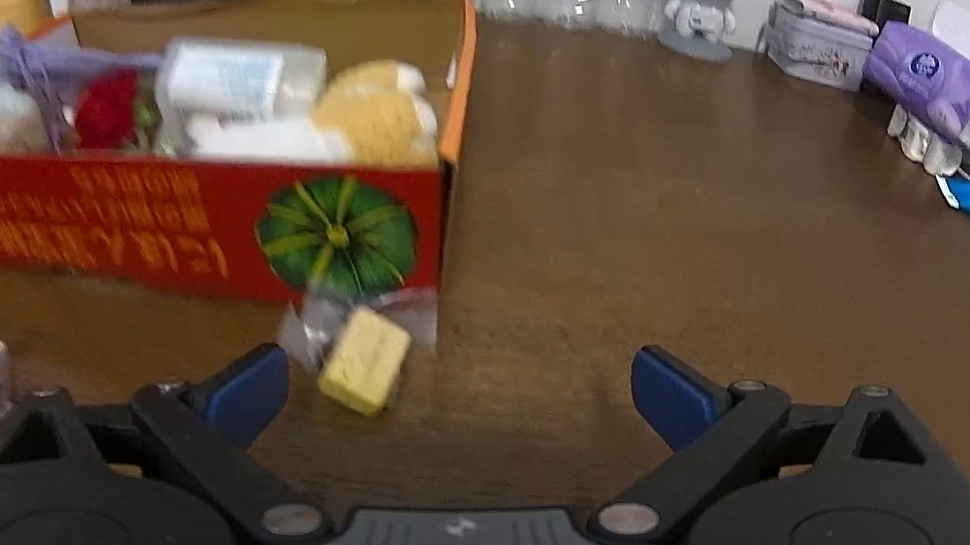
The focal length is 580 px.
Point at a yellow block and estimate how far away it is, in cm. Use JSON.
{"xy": [360, 371], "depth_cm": 18.4}
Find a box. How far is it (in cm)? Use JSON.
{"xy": [155, 221], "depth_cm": 19.9}
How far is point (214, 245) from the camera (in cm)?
20.6
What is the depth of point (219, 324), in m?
0.214
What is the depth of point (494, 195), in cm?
30.2
